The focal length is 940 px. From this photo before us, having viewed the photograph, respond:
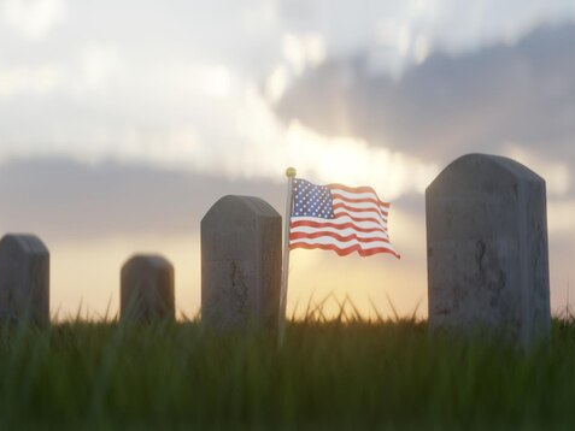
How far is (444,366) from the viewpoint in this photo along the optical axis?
208 inches

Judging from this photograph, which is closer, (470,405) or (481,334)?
(470,405)

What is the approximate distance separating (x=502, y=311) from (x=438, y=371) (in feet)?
7.13

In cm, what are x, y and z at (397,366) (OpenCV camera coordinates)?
(64, 88, 546)

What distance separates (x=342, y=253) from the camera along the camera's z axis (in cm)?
868

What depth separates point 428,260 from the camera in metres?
7.96

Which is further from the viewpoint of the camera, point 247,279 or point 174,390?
point 247,279

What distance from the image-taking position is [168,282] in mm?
12200

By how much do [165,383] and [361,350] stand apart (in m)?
1.48

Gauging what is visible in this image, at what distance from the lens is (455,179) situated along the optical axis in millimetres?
7753

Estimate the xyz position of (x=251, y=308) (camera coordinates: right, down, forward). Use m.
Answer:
(-0.37, 0.97, 9.74)

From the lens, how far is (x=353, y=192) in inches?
355

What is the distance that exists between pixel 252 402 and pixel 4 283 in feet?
24.9

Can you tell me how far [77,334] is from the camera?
6.68m

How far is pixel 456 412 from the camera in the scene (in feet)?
16.2

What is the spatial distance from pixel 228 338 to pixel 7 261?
5522 millimetres

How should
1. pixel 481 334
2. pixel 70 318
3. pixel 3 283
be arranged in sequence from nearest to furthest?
pixel 481 334 → pixel 70 318 → pixel 3 283

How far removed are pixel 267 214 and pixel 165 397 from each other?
5.26 metres

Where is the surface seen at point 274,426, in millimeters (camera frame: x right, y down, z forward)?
(-65, 1030, 4578)

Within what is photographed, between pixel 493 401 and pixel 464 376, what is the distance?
246mm

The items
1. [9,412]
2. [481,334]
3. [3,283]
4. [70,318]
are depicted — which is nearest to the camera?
[9,412]

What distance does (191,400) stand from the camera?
15.6 ft
